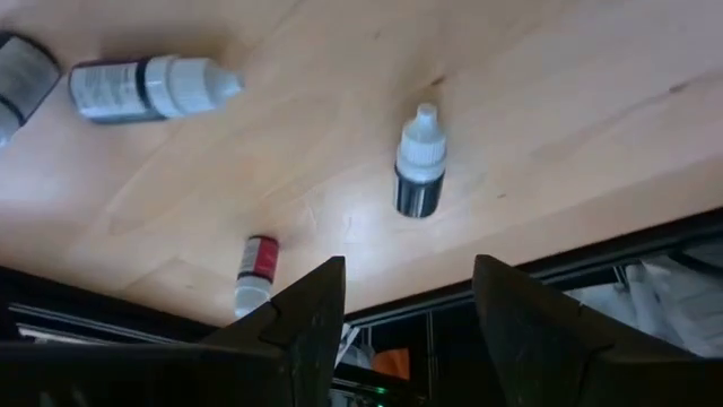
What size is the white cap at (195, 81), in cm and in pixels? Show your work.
Real span ≈ 2.4 cm
Edges: (148, 90), (236, 75)
Span in the image = sqrt((236 - 148)^2 + (90 - 75)^2) = 89 px
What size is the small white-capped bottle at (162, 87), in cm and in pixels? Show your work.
Real span ≈ 4.7 cm
Edges: (72, 94), (241, 81)
Span in the image = sqrt((241 - 72)^2 + (94 - 81)^2) = 169 px
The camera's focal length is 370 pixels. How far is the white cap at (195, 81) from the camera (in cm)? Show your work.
Distance = focal length * real span / span in the image = 370 * 2.4 / 89 = 10.0 cm
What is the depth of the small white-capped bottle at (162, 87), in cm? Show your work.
Distance = focal length * real span / span in the image = 370 * 4.7 / 169 = 10.3 cm
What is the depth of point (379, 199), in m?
0.17
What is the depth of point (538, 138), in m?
0.13
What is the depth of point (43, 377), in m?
0.03
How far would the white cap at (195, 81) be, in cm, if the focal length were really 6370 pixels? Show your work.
Distance = focal length * real span / span in the image = 6370 * 2.4 / 89 = 171.8 cm
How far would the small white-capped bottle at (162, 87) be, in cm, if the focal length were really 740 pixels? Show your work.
Distance = focal length * real span / span in the image = 740 * 4.7 / 169 = 20.6 cm
